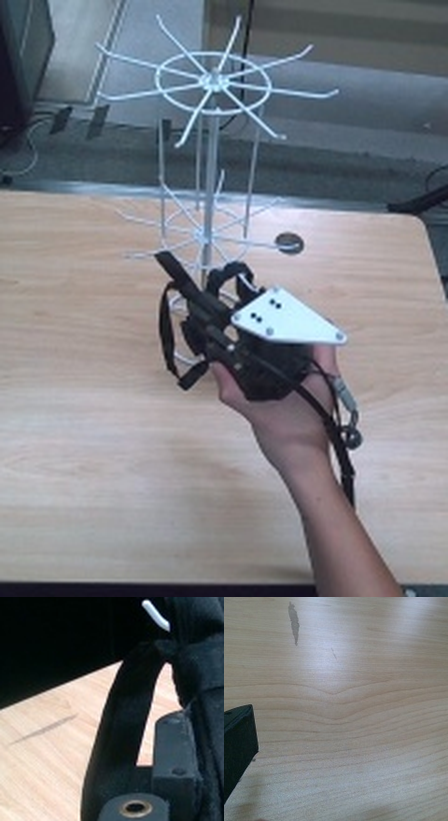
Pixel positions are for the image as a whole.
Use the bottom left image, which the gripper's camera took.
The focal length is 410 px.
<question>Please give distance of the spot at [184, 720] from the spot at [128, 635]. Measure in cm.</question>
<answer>140.8 cm</answer>
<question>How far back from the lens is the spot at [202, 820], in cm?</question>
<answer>7.8 cm</answer>
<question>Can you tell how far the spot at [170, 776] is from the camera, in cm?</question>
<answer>7.6 cm</answer>
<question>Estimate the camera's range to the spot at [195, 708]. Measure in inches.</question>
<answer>3.7 in</answer>
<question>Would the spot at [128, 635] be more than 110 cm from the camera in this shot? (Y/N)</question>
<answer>Y</answer>
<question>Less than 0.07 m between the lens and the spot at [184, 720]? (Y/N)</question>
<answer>N</answer>
